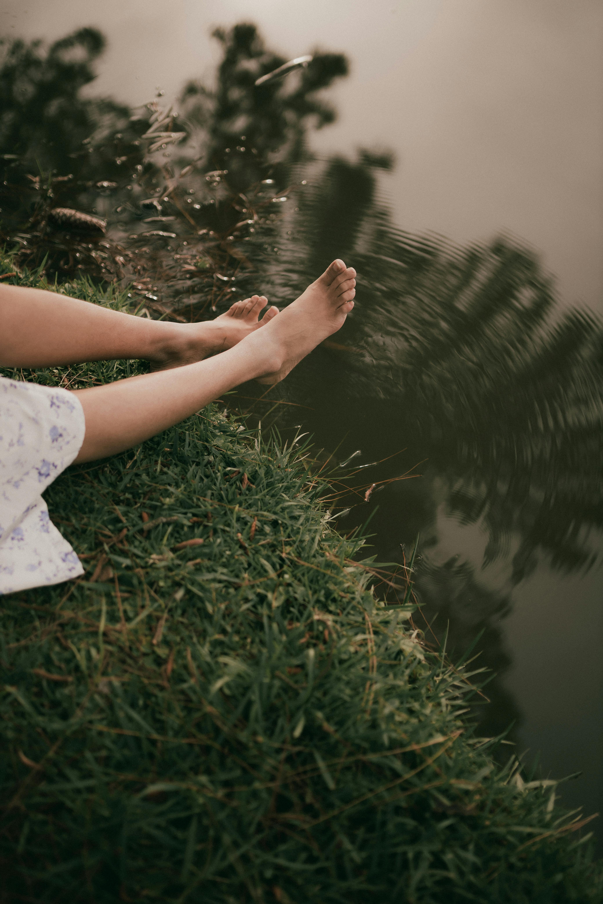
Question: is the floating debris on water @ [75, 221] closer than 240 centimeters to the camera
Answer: Yes

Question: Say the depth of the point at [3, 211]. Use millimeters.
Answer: 1150 millimeters

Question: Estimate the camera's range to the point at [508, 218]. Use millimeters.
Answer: 1352 millimeters

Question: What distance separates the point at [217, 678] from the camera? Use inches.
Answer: 23.3 inches

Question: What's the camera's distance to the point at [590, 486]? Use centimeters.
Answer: 101.0 centimeters

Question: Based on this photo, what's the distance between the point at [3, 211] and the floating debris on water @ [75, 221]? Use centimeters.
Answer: 14.1 centimeters

